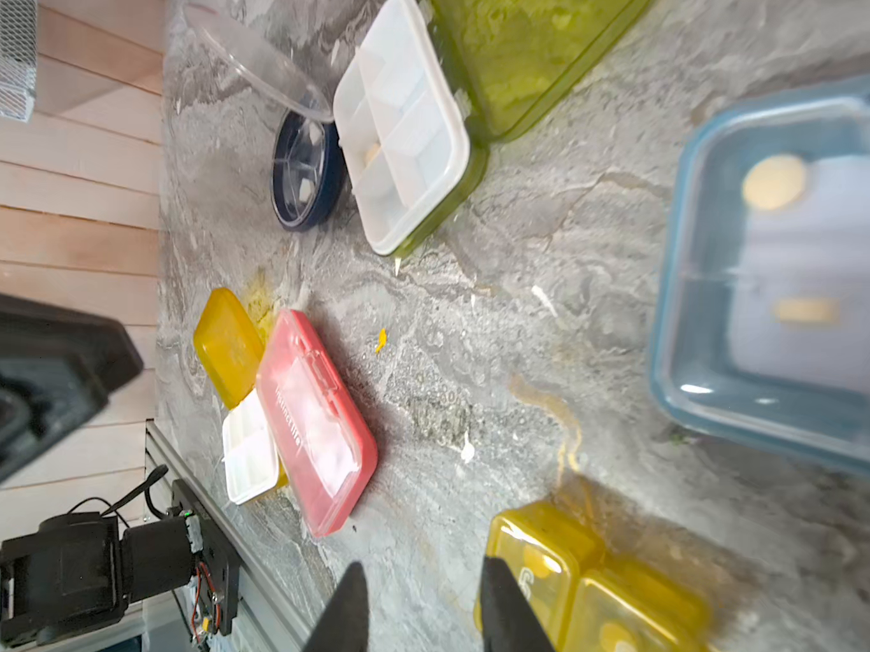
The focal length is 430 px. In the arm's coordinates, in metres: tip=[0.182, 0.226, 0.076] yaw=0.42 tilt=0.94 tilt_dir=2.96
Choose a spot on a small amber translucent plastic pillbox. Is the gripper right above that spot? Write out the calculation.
Small amber translucent plastic pillbox: pixel (624, 628)
Spot straight below the gripper: (559, 524)
Error right in the picture: about 0.022 m
Error up in the picture: about -0.016 m
Picture right, in the arm's axes = (cos(yaw), sin(yaw)) = (cos(0.42), sin(0.42)) = (0.913, 0.408)
Picture up, in the arm's axes = (-sin(yaw), cos(yaw)) = (-0.408, 0.913)
Move = error right * picture right + error up * picture up = 0.022 * (0.913, 0.408) + (-0.016) * (-0.408, 0.913) = (0.027, -0.006) m
New position = tip + move = (0.182, 0.226) + (0.027, -0.006) = (0.209, 0.220) m
Length of the move = sqrt(0.027^2 + (-0.006)^2) = 0.028 m
Lined up (within 0.02 m)? 0.028 >= 0.02, so no
